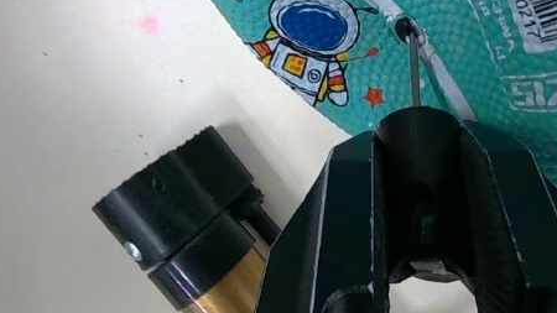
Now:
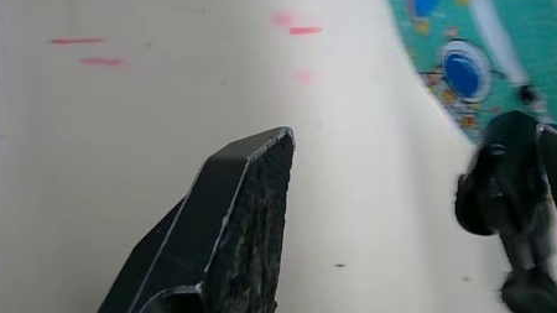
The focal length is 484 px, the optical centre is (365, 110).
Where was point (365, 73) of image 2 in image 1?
hidden
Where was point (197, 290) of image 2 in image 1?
on the gripper
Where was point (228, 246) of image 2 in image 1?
on the gripper
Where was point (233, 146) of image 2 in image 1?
on the gripper
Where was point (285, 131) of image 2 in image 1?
on the gripper
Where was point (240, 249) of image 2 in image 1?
on the gripper
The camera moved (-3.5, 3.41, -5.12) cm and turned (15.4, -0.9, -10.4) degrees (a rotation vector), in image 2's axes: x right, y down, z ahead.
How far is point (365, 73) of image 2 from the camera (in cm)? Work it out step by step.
Match in image 1: hidden, so can't triangulate
Depth by eye ≈ 23.4 cm
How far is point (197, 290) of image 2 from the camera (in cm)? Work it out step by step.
Match in image 1: it moves with the camera, so can't triangulate
Depth by eye ≈ 5.7 cm
